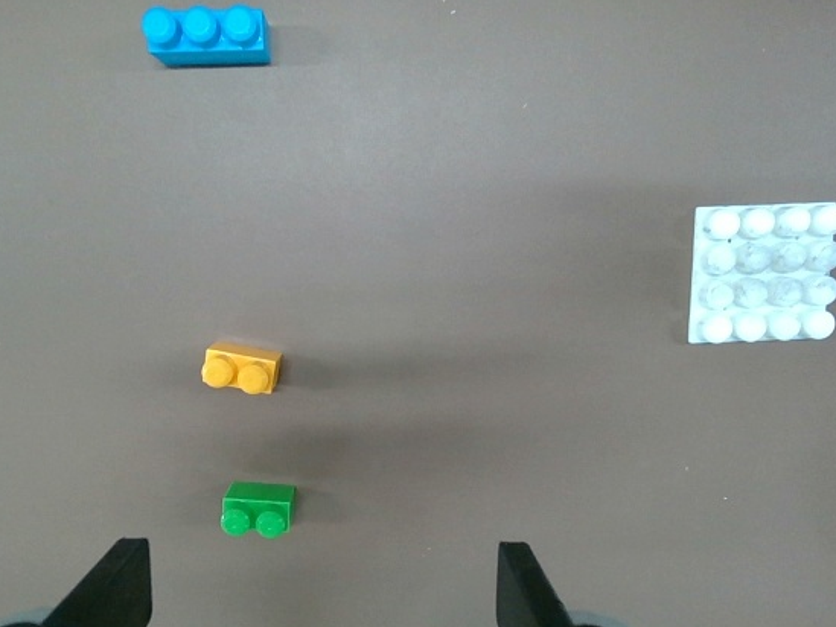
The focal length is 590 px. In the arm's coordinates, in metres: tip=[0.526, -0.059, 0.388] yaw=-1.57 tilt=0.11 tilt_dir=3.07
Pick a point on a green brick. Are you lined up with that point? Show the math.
Green brick: pixel (259, 509)
Where the gripper would land: (356, 313)
Error right in the picture ≈ -0.092 m
Error up in the picture ≈ -0.175 m
Picture right, in the arm's axes = (cos(yaw), sin(yaw)) = (cos(-1.57), sin(-1.57)) = (0.001, -1.000)
Picture up, in the arm's axes = (-sin(yaw), cos(yaw)) = (1.000, 0.001)
Move = error right * picture right + error up * picture up = -0.092 * (0.001, -1.000) + (-0.175) * (1.000, 0.001) = (-0.175, 0.092) m
Target = tip + move = (0.526, -0.059) + (-0.175, 0.092) = (0.351, 0.033) m
Distance to move = sqrt((-0.175)^2 + 0.092^2) = 0.198 m
Lined up (within 0.02 m)? 0.198 >= 0.02, so no
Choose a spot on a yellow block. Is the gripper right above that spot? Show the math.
Yellow block: pixel (242, 369)
Where the gripper would land: (356, 313)
Error right in the picture ≈ -0.099 m
Error up in the picture ≈ -0.039 m
Picture right, in the arm's axes = (cos(yaw), sin(yaw)) = (cos(-1.57), sin(-1.57)) = (0.001, -1.000)
Picture up, in the arm's axes = (-sin(yaw), cos(yaw)) = (1.000, 0.001)
Move = error right * picture right + error up * picture up = -0.099 * (0.001, -1.000) + (-0.039) * (1.000, 0.001) = (-0.039, 0.099) m
Target = tip + move = (0.526, -0.059) + (-0.039, 0.099) = (0.487, 0.040) m
Distance to move = sqrt((-0.039)^2 + 0.099^2) = 0.106 m
Lined up (within 0.02 m)? 0.106 >= 0.02, so no
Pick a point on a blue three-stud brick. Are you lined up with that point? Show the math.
Blue three-stud brick: pixel (206, 35)
Where the gripper would land: (356, 313)
Error right in the picture ≈ -0.114 m
Error up in the picture ≈ 0.233 m
Picture right, in the arm's axes = (cos(yaw), sin(yaw)) = (cos(-1.57), sin(-1.57)) = (0.001, -1.000)
Picture up, in the arm's axes = (-sin(yaw), cos(yaw)) = (1.000, 0.001)
Move = error right * picture right + error up * picture up = -0.114 * (0.001, -1.000) + 0.233 * (1.000, 0.001) = (0.233, 0.114) m
Target = tip + move = (0.526, -0.059) + (0.233, 0.114) = (0.759, 0.055) m
Distance to move = sqrt(0.233^2 + 0.114^2) = 0.259 m
Lined up (within 0.02 m)? 0.259 >= 0.02, so no
